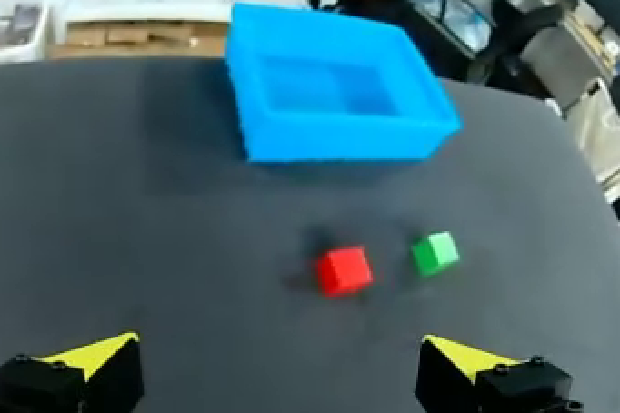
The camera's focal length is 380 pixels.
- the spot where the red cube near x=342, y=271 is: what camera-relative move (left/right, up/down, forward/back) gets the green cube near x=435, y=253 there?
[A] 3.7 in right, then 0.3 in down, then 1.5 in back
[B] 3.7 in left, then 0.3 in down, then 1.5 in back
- B
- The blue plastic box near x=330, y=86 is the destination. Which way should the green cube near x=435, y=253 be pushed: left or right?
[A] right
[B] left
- B
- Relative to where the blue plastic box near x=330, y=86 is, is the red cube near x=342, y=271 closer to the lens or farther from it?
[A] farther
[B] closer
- B
